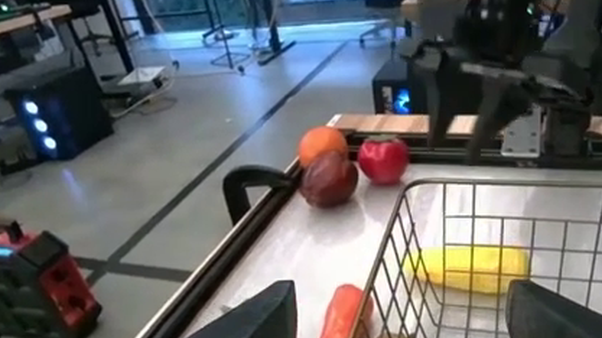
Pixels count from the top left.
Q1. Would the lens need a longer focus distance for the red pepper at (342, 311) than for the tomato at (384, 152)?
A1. no

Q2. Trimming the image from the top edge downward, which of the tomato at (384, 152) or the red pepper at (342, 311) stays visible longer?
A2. the red pepper

